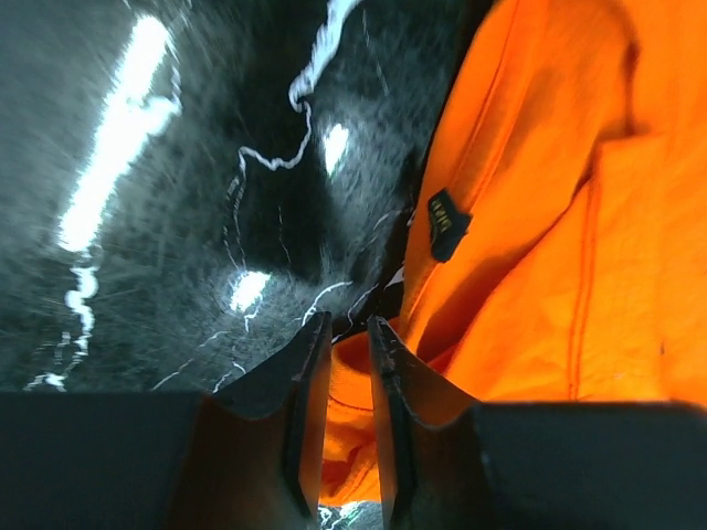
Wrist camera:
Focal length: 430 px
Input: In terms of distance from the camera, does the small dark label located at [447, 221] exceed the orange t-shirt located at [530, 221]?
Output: no
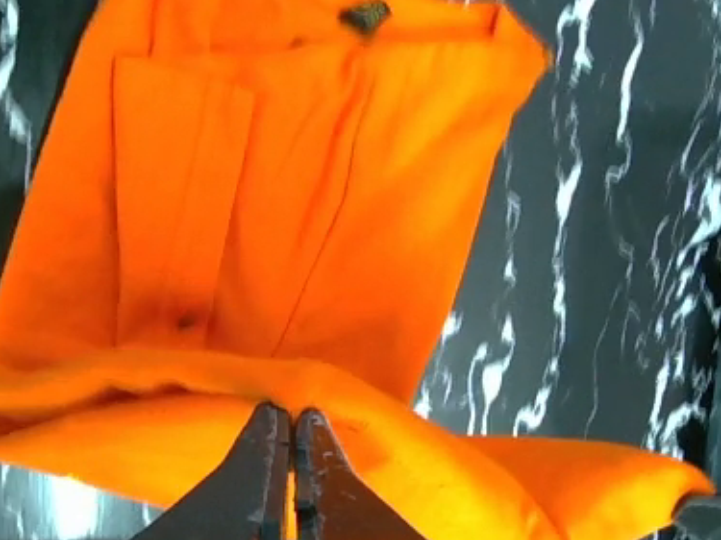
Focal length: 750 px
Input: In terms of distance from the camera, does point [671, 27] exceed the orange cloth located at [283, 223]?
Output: yes
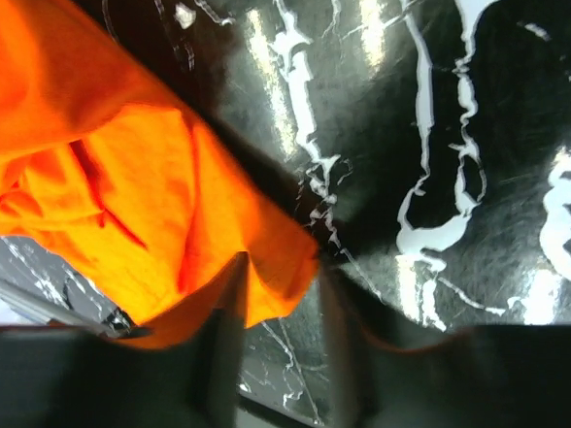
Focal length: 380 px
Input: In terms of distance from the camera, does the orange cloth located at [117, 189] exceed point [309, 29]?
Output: yes
